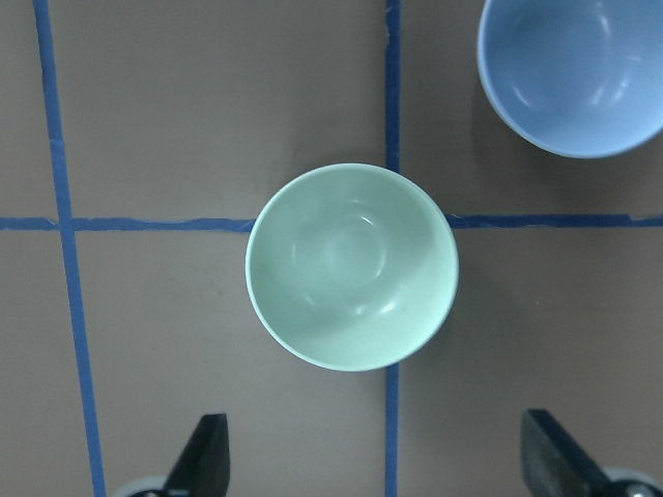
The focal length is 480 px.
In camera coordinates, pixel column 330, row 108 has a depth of 338 millimetres.
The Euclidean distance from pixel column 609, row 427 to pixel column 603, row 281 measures 125 millimetres.
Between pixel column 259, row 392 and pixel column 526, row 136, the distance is 269 millimetres.
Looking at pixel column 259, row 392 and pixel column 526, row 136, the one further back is pixel column 259, row 392.
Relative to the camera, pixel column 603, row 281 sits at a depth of 366 millimetres.
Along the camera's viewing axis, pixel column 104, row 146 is 342 millimetres out.
